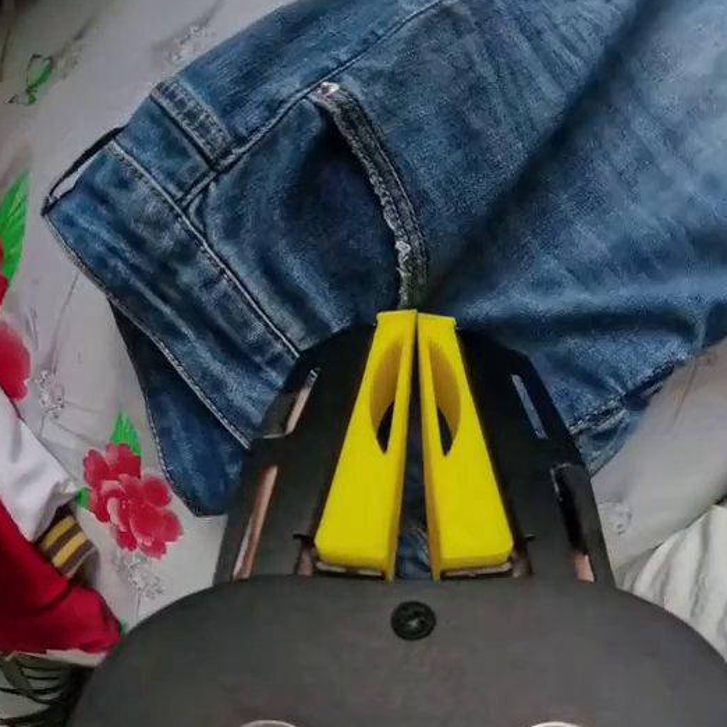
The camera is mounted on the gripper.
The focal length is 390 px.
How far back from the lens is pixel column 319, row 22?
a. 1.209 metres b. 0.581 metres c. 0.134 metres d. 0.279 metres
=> c
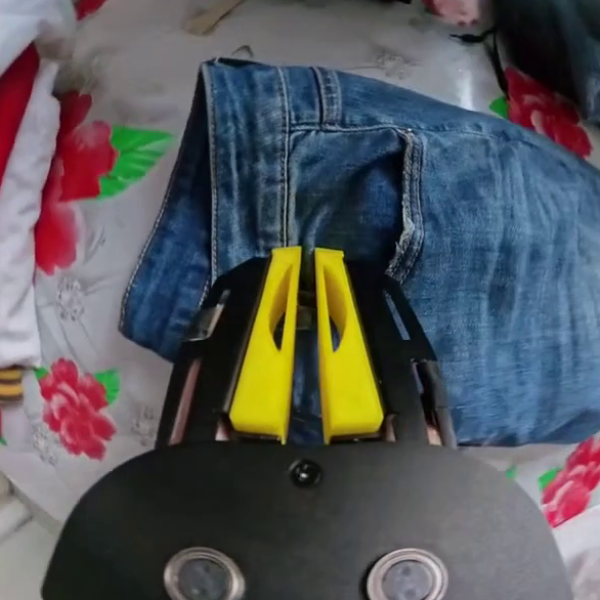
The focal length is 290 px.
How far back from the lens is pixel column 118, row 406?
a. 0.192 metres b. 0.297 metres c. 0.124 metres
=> a
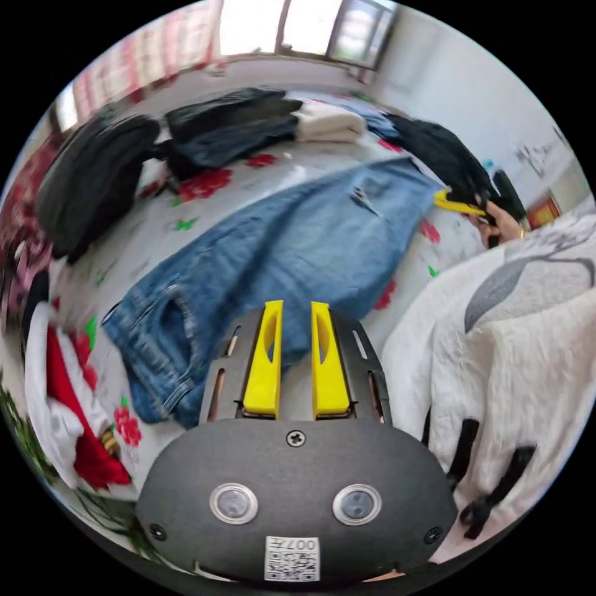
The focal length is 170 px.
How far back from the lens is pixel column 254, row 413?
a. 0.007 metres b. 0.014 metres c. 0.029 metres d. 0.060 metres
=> d
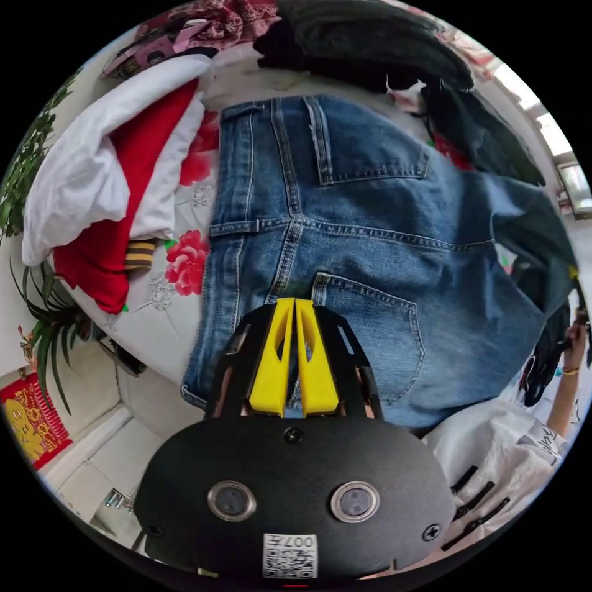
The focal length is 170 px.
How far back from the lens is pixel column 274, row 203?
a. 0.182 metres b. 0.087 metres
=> a
